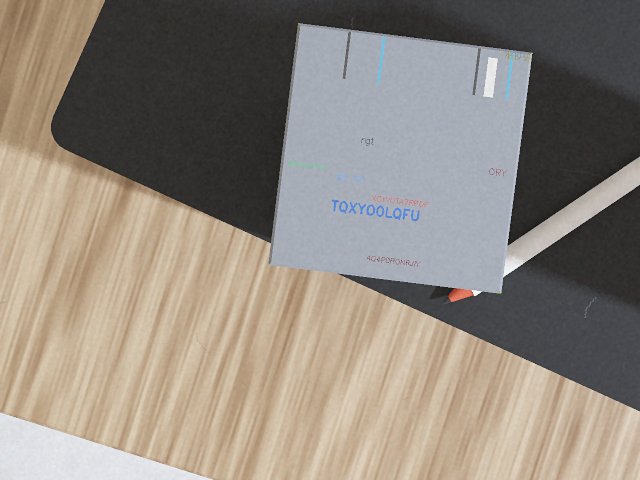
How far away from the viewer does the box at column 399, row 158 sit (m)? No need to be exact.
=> 0.31 m
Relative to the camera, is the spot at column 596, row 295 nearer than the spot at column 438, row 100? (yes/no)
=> no
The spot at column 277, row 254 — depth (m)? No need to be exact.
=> 0.31 m
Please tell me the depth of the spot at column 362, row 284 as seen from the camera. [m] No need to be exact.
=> 0.51 m
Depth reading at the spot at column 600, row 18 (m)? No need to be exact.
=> 0.51 m
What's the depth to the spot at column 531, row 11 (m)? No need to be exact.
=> 0.51 m
